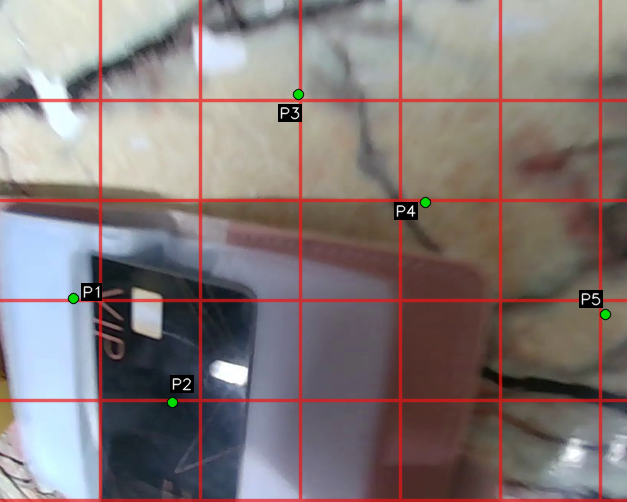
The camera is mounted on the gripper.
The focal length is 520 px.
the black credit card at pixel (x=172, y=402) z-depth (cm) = 12.0
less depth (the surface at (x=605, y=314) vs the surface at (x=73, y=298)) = surface at (x=605, y=314)
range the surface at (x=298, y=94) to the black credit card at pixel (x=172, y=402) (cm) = 7.9
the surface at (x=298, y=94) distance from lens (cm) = 11.4
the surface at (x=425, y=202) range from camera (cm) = 10.9
